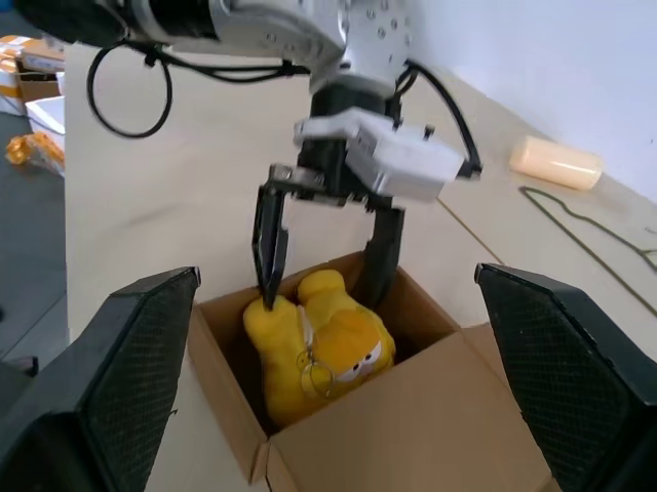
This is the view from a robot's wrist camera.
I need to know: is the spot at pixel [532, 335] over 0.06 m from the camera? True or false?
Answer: True.
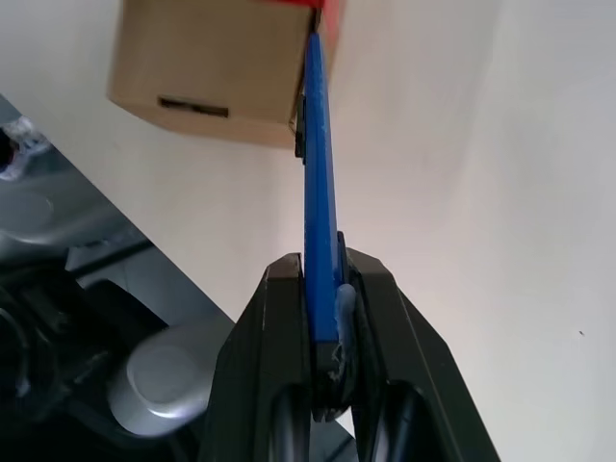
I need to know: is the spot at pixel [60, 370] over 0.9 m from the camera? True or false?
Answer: False.
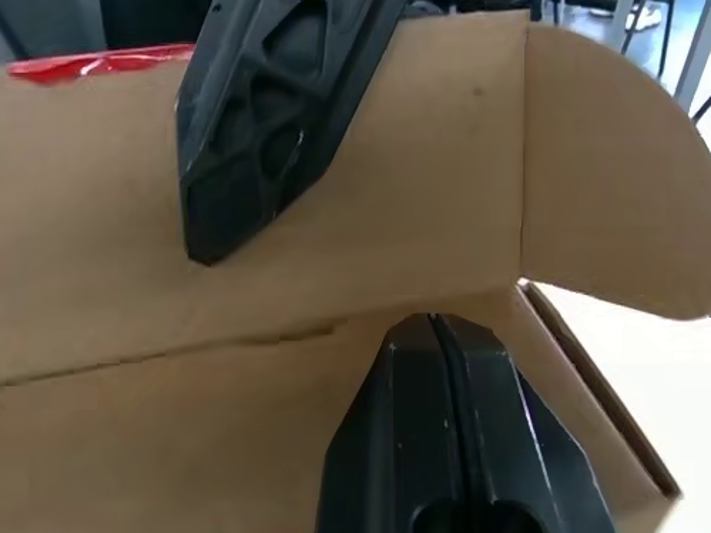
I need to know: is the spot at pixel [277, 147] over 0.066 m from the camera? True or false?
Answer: True.
